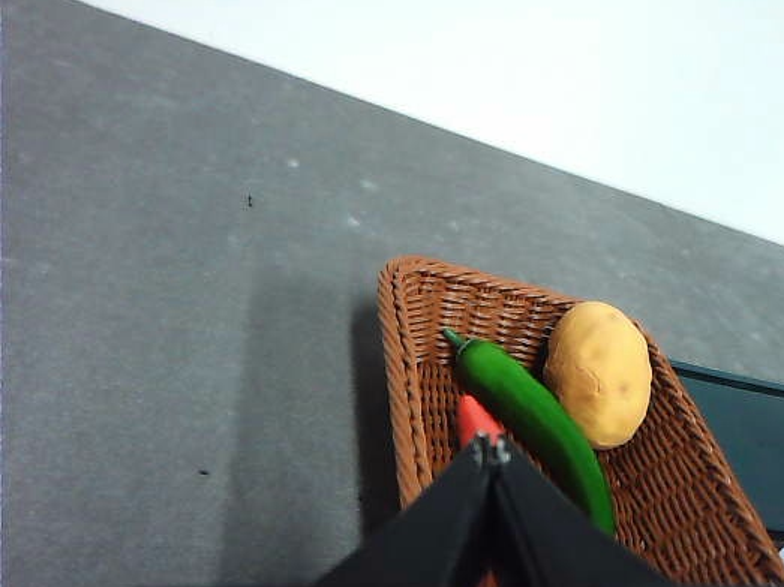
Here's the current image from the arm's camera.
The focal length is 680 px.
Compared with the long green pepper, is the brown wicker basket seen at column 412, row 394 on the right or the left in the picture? Left
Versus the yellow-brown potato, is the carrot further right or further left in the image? Left
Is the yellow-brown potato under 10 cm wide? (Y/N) Y
